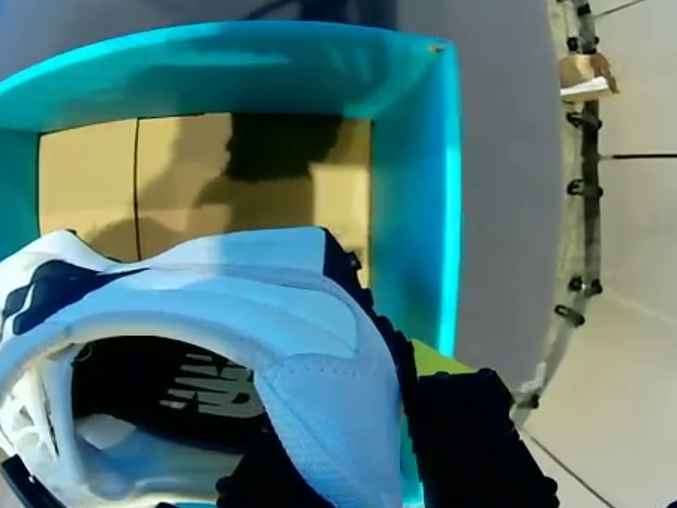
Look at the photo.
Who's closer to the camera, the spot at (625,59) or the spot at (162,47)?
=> the spot at (162,47)
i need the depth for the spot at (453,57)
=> 12.0 cm
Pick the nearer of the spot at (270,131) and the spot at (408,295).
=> the spot at (408,295)
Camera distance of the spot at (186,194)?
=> 24.4 cm
